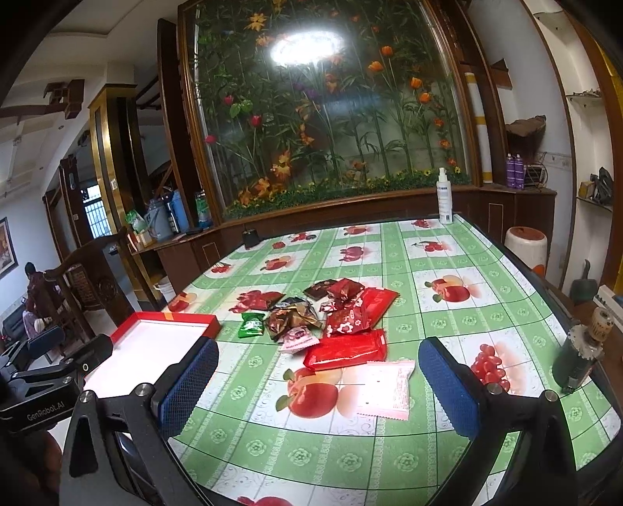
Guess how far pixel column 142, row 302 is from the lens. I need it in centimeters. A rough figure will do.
208
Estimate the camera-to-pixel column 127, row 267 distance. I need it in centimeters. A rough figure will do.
189
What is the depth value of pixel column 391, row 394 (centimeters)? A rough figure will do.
23
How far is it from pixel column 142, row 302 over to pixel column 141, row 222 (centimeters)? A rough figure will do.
96
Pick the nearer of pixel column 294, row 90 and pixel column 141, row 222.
pixel column 294, row 90
